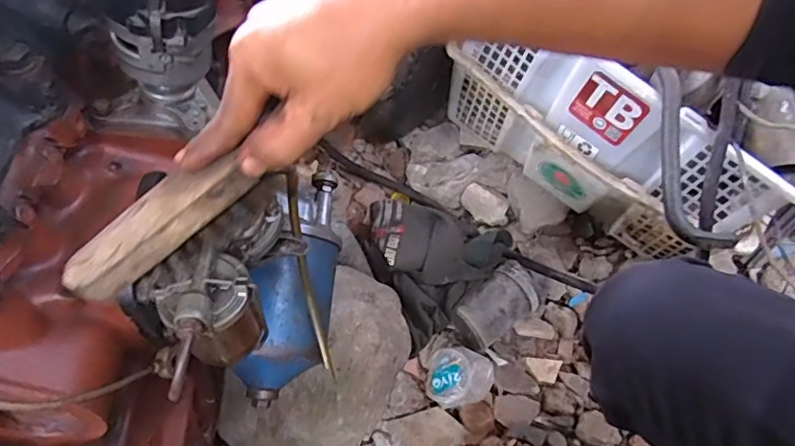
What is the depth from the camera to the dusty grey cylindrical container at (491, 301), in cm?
80.4
